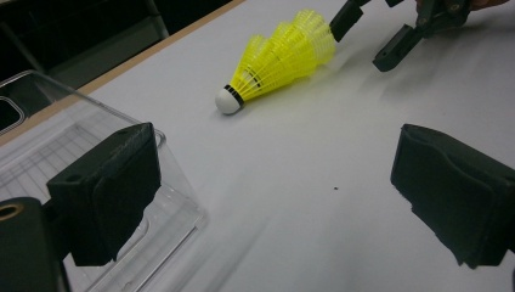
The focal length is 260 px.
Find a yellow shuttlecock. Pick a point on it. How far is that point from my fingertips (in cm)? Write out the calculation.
Where the fingertips would meet: pixel (281, 161), depth ≈ 11.2 cm
Yellow shuttlecock: pixel (281, 57), depth ≈ 26.9 cm
Ahead = object depth - fingertip depth = 26.9 - 11.2 = 15.7 cm
Right of the fingertips ≈ 1.5 cm
Down from the fingertips ≈ -9.6 cm
Total distance = √(ahead² + right² + down²) = √(15.7² + 1.5² + (-9.6)²) = 18.5 cm
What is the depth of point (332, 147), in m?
0.22
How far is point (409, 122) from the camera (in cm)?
22.0
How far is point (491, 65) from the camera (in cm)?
25.4
